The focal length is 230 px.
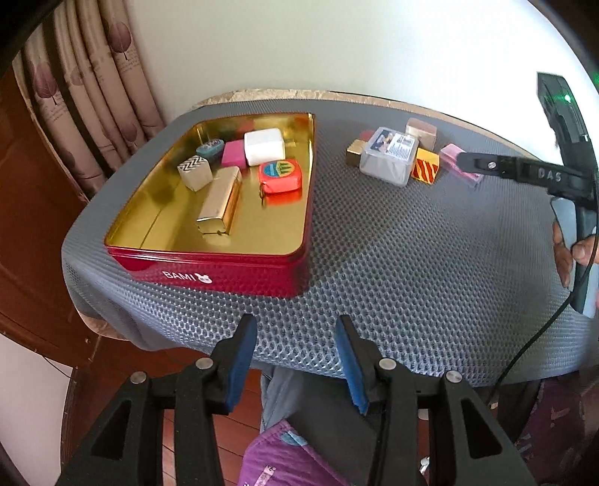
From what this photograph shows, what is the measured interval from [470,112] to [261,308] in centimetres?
66.4

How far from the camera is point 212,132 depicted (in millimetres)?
302

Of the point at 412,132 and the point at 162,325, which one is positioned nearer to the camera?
the point at 162,325

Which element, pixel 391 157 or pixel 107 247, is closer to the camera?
pixel 107 247

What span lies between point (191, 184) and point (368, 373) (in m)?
0.272

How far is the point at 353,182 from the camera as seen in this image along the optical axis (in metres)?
0.255

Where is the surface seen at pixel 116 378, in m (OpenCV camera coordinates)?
(-0.776, 0.518, 0.661)

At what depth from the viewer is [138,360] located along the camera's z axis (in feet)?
2.333

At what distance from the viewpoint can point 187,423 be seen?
0.050 meters

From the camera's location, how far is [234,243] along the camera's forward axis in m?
0.222

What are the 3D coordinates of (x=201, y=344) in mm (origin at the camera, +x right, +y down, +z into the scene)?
(-89, 81, 191)

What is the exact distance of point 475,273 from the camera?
0.604 ft

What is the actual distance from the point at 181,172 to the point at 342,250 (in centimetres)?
21.6

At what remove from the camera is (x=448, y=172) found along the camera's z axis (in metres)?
0.261

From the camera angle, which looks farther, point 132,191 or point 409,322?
point 132,191

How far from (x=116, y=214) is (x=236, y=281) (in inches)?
10.40

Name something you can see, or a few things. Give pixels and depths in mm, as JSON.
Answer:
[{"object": "orange tape measure", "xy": [280, 176], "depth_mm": 240}, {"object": "red tin", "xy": [210, 267], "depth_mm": 153}, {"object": "grey mat", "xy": [412, 254], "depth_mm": 197}, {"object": "gold bar", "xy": [220, 200], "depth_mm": 221}]

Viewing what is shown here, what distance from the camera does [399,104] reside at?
1.367 ft
